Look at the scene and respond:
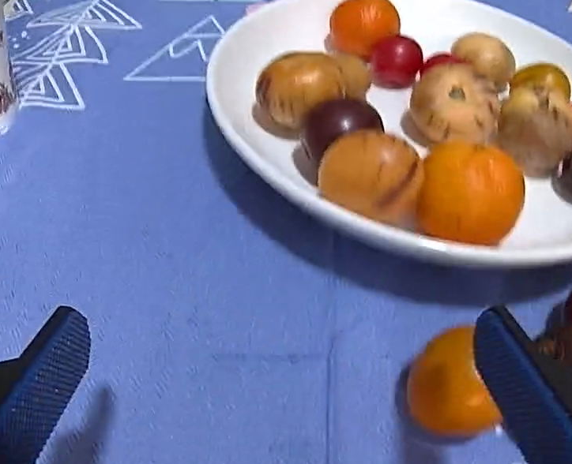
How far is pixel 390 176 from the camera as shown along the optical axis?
167mm

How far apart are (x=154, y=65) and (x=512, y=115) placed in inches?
8.84

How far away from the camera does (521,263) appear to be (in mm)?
162

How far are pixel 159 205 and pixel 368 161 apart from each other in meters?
0.104

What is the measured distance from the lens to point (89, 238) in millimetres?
208

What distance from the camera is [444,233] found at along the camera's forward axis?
179 mm

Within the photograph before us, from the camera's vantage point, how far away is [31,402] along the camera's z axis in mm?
82

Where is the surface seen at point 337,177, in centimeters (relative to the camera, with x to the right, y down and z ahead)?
(1.9, -1.9, 17.4)

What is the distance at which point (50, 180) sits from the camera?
231 millimetres

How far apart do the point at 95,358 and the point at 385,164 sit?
0.129 m

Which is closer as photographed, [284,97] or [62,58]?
[284,97]

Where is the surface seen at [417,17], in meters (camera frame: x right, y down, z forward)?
(0.097, -0.155, 0.321)

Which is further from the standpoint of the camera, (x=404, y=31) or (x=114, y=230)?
(x=404, y=31)

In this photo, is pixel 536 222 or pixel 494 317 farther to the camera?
pixel 536 222

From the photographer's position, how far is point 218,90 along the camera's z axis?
0.229 m

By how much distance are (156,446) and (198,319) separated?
2.10 inches

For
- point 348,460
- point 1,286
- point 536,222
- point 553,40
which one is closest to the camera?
point 348,460

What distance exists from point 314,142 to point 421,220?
0.057 m

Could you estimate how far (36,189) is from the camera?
0.742 ft

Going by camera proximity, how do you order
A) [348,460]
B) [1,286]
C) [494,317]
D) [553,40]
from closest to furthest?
[494,317]
[348,460]
[1,286]
[553,40]

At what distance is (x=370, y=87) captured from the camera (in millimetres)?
281

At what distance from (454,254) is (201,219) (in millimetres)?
113

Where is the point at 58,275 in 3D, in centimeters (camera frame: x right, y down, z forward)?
(-9.8, 2.1, 19.4)
